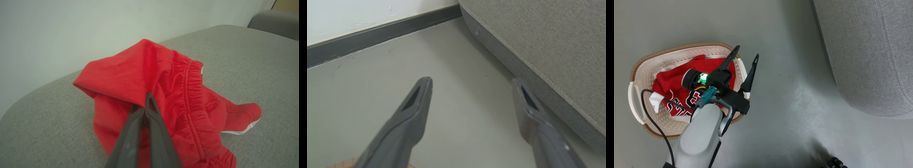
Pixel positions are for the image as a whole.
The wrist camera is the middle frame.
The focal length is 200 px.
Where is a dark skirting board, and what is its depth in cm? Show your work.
Position in the image: (329, 51)
Endpoints: (327, 40), (334, 59)
Apparent size = √((334 − 327)² + (59 − 40)²) = 20 px
True size ≈ 4.2 cm
Depth = focal length × true size ÷ apparent size = 200 × 4.2 ÷ 20 = 42.0 cm
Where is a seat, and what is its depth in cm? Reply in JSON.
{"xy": [596, 22], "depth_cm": 27.3}
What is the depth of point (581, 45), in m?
0.297
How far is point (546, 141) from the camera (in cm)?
7.4
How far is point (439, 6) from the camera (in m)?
0.538
